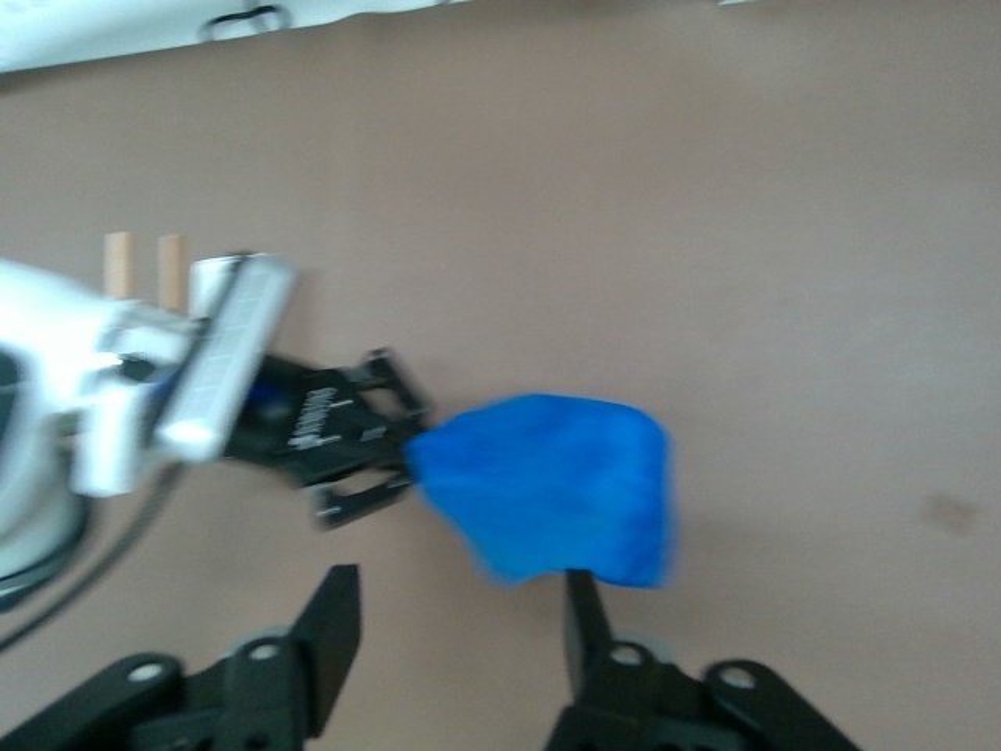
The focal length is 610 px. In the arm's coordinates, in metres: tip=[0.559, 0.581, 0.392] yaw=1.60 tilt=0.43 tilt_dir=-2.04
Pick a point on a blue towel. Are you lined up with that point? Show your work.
Blue towel: pixel (554, 484)
Where the gripper would land: (628, 497)
Offset right in the picture ≈ -0.045 m
Offset up in the picture ≈ 0.009 m
Picture right, in the arm's axes = (cos(yaw), sin(yaw)) = (cos(1.60), sin(1.60)) = (-0.029, 1.000)
Picture up, in the arm's axes = (-sin(yaw), cos(yaw)) = (-1.000, -0.029)
Move = offset right · picture right + offset up · picture up = -0.045 · (-0.029, 1.000) + 0.009 · (-1.000, -0.029) = (-0.008, -0.045) m
Goal = tip + move = (0.559, 0.581) + (-0.008, -0.045) = (0.551, 0.536) m
Length of the move = √((-0.008)² + (-0.045)²) = 0.046 m
Lined up (within 0.02 m)? 0.046 ≥ 0.02, so no
